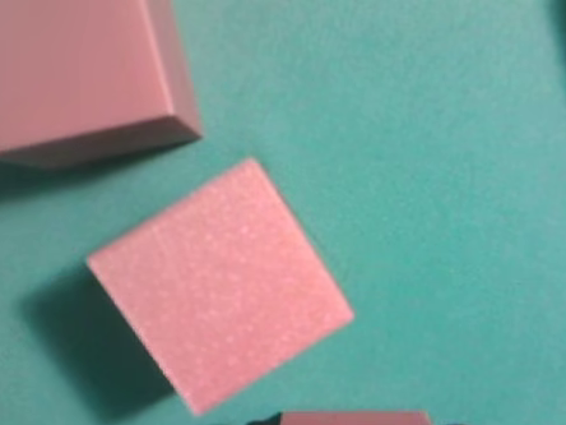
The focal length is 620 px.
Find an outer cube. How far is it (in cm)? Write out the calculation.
Position in the image: (219, 281)
Edges: (140, 339), (304, 235)
Size in the image = sqrt((304 - 140)^2 + (339 - 235)^2) = 194 px
True size: about 3.0 cm
Distance from the camera = focal length * true size / size in the image = 620 * 3.0 / 194 = 9.6 cm
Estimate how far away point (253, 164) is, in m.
0.095
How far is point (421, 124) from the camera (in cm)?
12.6
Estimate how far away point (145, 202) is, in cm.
12.3
